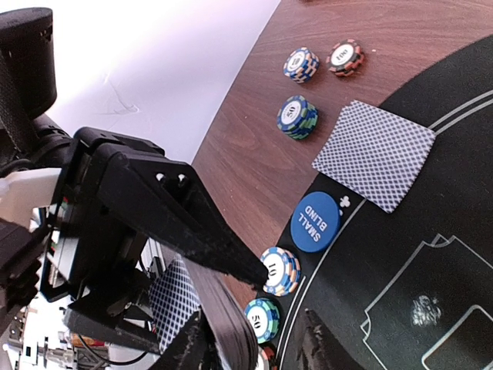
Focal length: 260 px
How much space is there between your fingertips and the blue button, in mm? Around 121 mm
